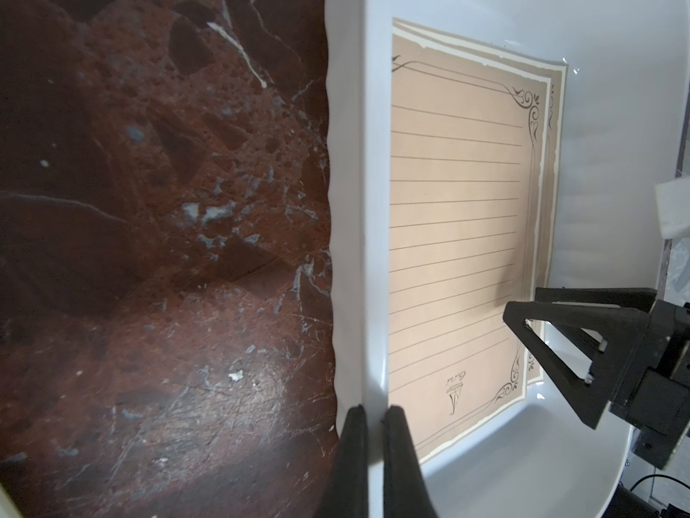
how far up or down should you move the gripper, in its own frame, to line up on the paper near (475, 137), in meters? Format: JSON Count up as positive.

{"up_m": 0.068}

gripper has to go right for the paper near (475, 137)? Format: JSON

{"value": true}

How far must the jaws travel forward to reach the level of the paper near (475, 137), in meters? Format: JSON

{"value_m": 0.139}

